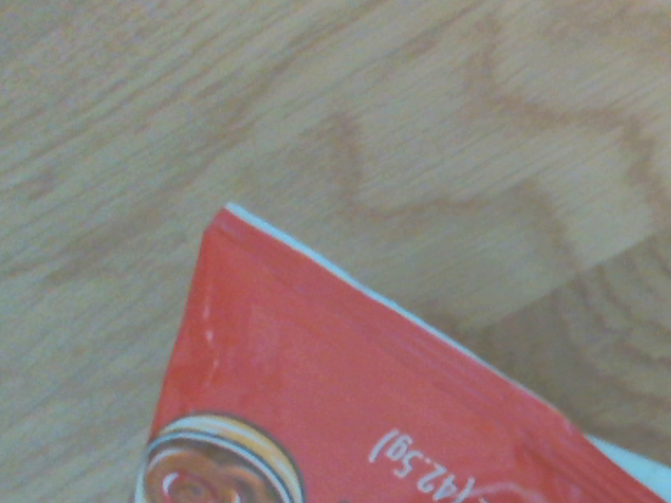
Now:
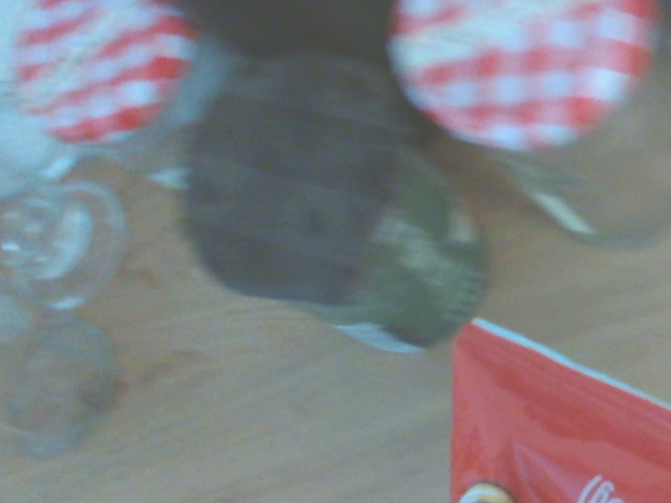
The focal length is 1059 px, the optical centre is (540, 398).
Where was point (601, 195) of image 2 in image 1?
out of view
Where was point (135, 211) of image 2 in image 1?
out of view
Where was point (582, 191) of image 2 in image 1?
out of view
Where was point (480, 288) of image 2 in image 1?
out of view
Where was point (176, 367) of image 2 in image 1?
out of view
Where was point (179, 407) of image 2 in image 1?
out of view
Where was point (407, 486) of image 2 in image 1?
out of view
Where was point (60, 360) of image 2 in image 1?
out of view
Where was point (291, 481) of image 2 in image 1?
out of view
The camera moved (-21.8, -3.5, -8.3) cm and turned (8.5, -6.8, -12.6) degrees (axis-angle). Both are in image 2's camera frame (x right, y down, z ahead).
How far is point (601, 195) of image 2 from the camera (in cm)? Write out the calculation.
Match in image 1: out of view, so can't triangulate
Depth by eye ≈ 35.1 cm
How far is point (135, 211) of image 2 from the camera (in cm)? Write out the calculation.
Match in image 1: out of view, so can't triangulate
Depth by eye ≈ 49.1 cm
